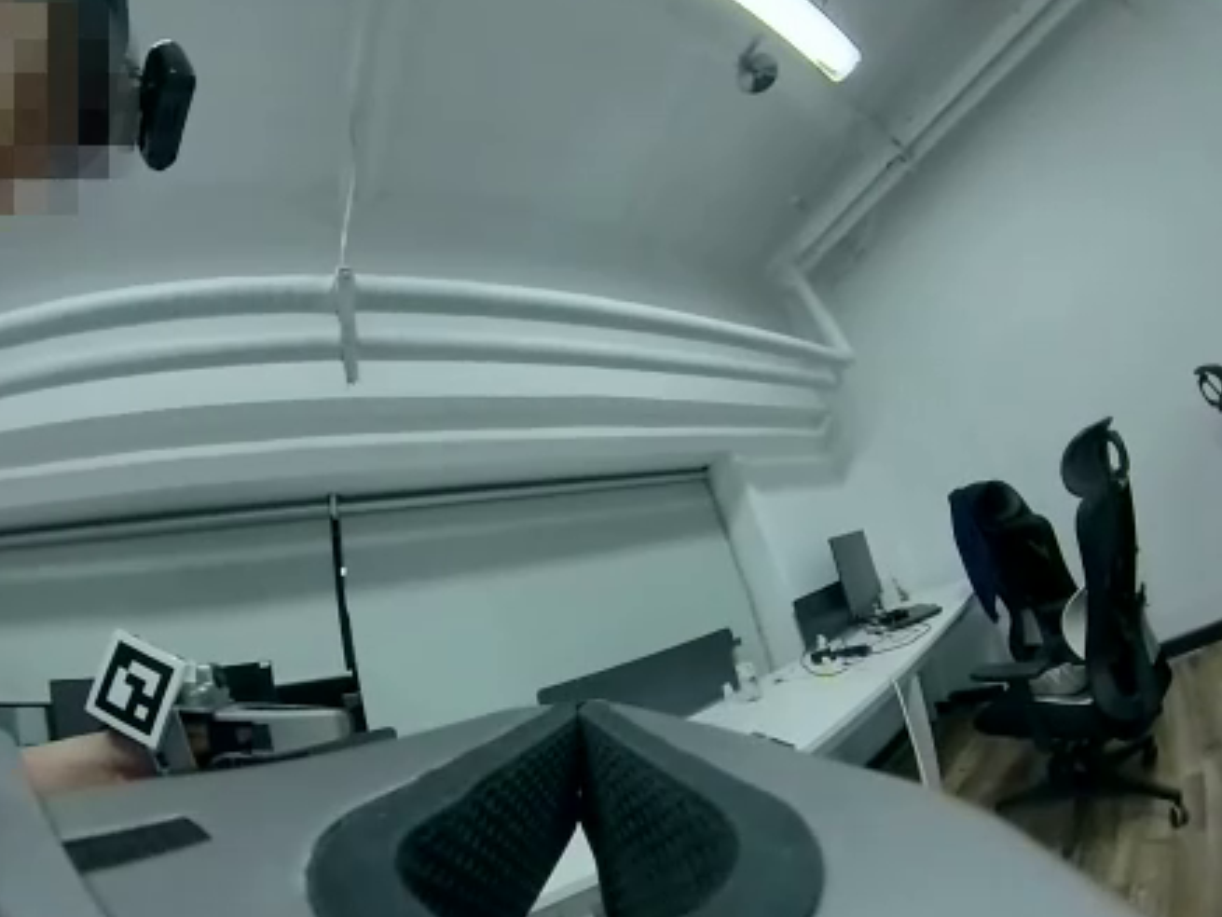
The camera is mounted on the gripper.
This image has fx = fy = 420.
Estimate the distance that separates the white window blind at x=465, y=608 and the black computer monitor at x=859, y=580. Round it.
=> 186 centimetres.
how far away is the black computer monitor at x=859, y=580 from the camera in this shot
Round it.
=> 188 centimetres.
